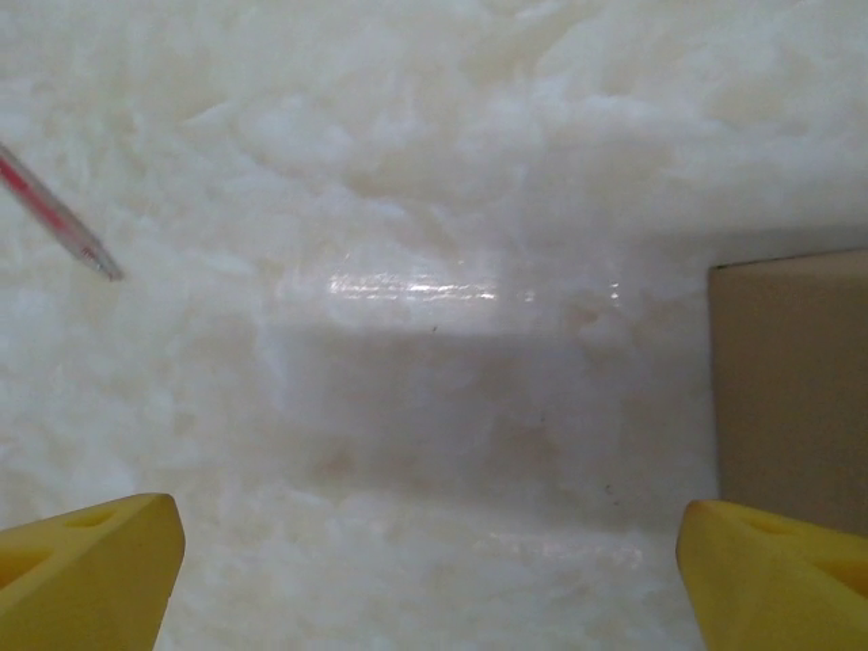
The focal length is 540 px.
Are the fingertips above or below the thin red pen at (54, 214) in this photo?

below

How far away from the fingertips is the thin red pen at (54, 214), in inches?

8.9 in

